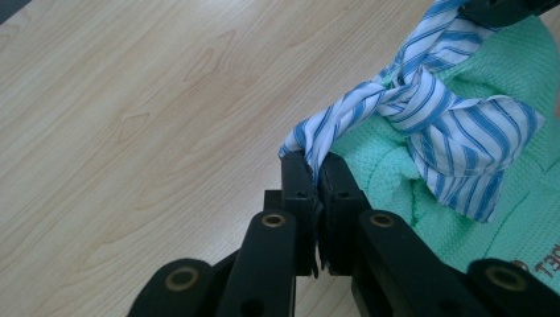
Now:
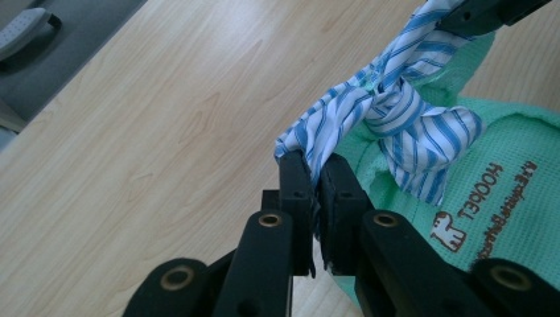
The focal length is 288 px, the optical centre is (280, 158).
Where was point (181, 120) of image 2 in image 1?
[188, 56]
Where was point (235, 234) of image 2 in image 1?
[248, 189]
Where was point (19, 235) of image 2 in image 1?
out of view
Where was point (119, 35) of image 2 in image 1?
out of view
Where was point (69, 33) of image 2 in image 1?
out of view
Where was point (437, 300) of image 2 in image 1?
on the gripper
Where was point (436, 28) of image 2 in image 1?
moved
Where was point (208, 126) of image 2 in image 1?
[220, 66]
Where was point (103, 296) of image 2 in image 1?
[84, 247]
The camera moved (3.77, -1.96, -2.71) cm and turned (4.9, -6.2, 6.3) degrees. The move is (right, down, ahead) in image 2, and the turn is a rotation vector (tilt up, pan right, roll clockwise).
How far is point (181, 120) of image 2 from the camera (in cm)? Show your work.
In image 1: (188, 56)
Lens distortion: small
Without the rotation = (188, 56) rotated by (-4.9, 6.2, -6.3) degrees = (214, 94)
Shift in x = 214 - 181 = 33 px
Pixels from centre = 214 - 280 = -66 px
Depth = (focal length · move right - pixels from centre · move ahead) / shift = (288 · 3.77 - (-66) · (-2.71)) / 33 = (1085.76 - 178.86) / 33 = 906.9 / 33 = 27.5 cm
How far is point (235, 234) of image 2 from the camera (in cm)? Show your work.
In image 1: (248, 189)
Lens distortion: small
Without the rotation = (248, 189) rotated by (-4.9, 6.2, -6.3) degrees = (284, 216)
Shift in x = 284 - 235 = 49 px
Pixels from centre = 284 - 280 = 4 px
Depth = (focal length · move right - pixels from centre · move ahead) / shift = (288 · 3.77 - 4 · (-2.71)) / 49 = (1085.76 - (-10.84)) / 49 = 1096.6 / 49 = 22.4 cm
